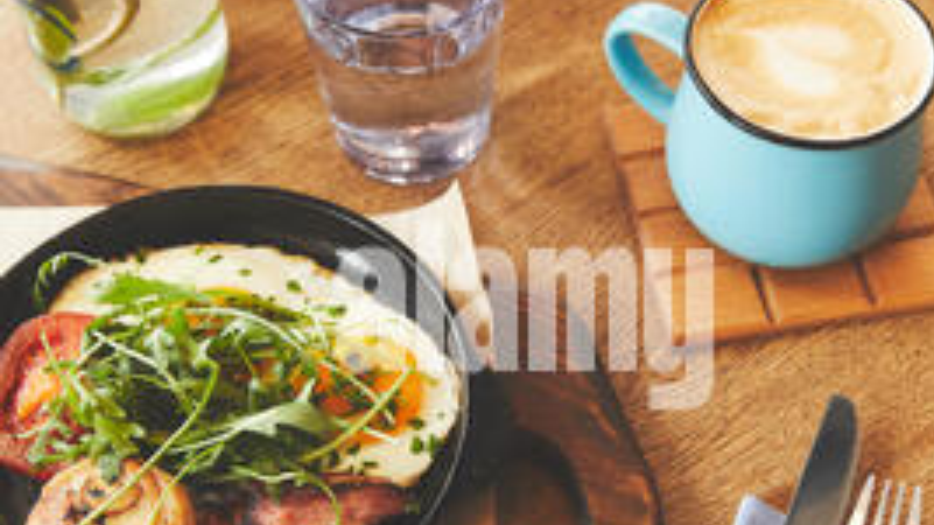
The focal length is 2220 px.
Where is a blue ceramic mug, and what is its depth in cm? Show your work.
Location: (767, 162)
Edge pixels: (606, 47), (893, 218)
Apparent span = sqrt((893 - 606)^2 + (218 - 47)^2) = 334 px
True span ≈ 11.5 cm
Distance from the camera = focal length * true span / apparent span = 2220 * 11.5 / 334 = 76.4 cm
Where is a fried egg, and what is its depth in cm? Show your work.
Location: (348, 330)
Edge pixels: (152, 250), (453, 425)
Apparent span = sqrt((453 - 152)^2 + (425 - 250)^2) = 348 px
True span ≈ 11.8 cm
Distance from the camera = focal length * true span / apparent span = 2220 * 11.8 / 348 = 75.3 cm
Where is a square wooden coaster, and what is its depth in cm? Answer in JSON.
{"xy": [767, 288], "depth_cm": 80.1}
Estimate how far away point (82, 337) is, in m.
0.747
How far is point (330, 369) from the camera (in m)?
0.739
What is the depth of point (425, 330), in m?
0.765
